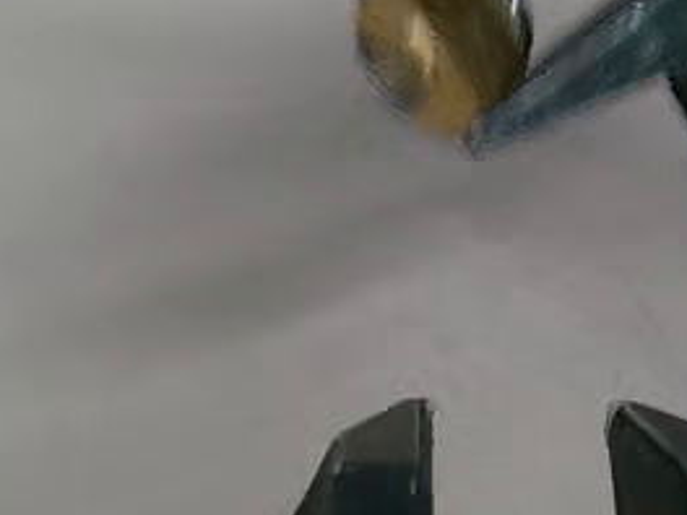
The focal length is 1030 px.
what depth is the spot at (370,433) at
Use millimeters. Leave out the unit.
88

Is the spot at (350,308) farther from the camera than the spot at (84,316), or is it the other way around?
spot at (350,308)

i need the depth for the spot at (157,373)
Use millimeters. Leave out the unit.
222

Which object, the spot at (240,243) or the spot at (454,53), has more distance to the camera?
spot at (240,243)

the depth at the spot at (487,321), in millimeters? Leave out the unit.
279

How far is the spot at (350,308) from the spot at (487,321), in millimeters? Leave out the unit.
43

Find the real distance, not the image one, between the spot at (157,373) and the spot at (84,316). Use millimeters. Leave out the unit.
20

